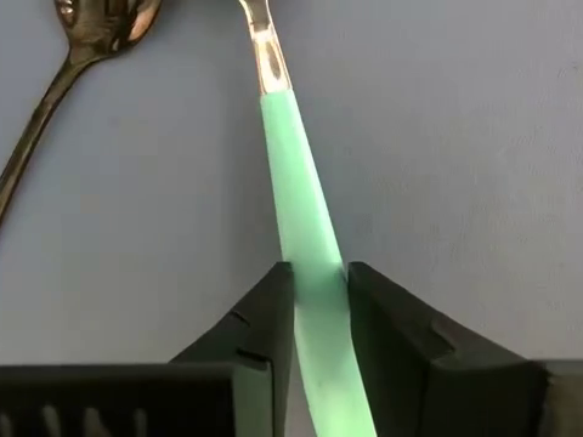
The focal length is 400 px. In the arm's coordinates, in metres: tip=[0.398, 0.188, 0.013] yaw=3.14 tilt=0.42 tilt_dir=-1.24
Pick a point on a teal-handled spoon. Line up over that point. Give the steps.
Teal-handled spoon: pixel (296, 182)
Going straight down, the gripper lands at: (331, 286)
Gap right in the picture ≈ -0.009 m
Gap up in the picture ≈ 0.028 m
Picture right, in the arm's axes = (cos(yaw), sin(yaw)) = (cos(3.14), sin(3.14)) = (-1.000, 0.002)
Picture up, in the arm's axes = (-sin(yaw), cos(yaw)) = (-0.002, -1.000)
Move = gap right × picture right + gap up × picture up = -0.009 × (-1.000, 0.002) + 0.028 × (-0.002, -1.000) = (0.009, -0.028) m
Target = tip + move = (0.398, 0.188) + (0.009, -0.028) = (0.407, 0.160) m
Length of the move = √(0.009² + (-0.028)²) = 0.029 m
Lined up before moving (within 0.02 m)? 0.029 ≥ 0.02, so no
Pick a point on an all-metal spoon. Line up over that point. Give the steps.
All-metal spoon: pixel (7, 189)
Going straight down, the gripper lands at: (331, 286)
Gap right in the picture ≈ -0.102 m
Gap up in the picture ≈ 0.029 m
Picture right, in the arm's axes = (cos(yaw), sin(yaw)) = (cos(3.14), sin(3.14)) = (-1.000, 0.002)
Picture up, in the arm's axes = (-sin(yaw), cos(yaw)) = (-0.002, -1.000)
Move = gap right × picture right + gap up × picture up = -0.102 × (-1.000, 0.002) + 0.029 × (-0.002, -1.000) = (0.102, -0.029) m
Target = tip + move = (0.398, 0.188) + (0.102, -0.029) = (0.500, 0.159) m
Length of the move = √(0.102² + (-0.029)²) = 0.106 m
Lined up before moving (within 0.02 m)? 0.106 ≥ 0.02, so no
